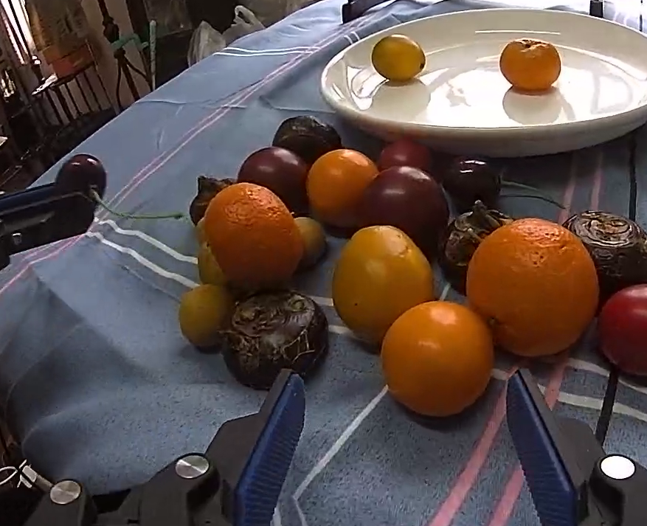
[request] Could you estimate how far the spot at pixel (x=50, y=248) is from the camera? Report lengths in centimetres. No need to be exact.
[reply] 31 cm
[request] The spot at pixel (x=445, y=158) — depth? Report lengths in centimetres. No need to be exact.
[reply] 22 cm
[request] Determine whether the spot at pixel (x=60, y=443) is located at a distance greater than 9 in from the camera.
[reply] nope
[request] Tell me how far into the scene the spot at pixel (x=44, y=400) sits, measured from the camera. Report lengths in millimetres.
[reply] 172 mm
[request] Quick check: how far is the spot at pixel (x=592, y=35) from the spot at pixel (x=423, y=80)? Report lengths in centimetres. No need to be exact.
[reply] 15 cm
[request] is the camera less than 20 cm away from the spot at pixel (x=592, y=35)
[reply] nope
